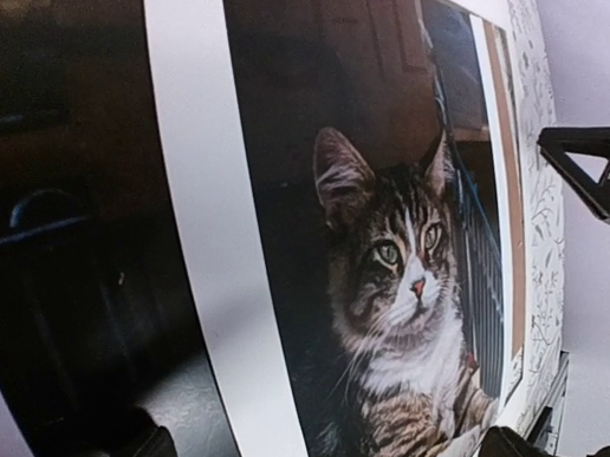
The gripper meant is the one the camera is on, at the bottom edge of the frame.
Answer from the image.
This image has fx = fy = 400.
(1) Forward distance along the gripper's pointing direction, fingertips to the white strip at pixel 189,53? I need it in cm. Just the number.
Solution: 4.7
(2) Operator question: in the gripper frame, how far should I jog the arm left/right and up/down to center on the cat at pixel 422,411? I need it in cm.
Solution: right by 4.9, down by 7.1
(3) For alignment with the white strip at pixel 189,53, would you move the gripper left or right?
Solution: left
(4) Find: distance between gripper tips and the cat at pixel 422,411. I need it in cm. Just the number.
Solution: 11.5
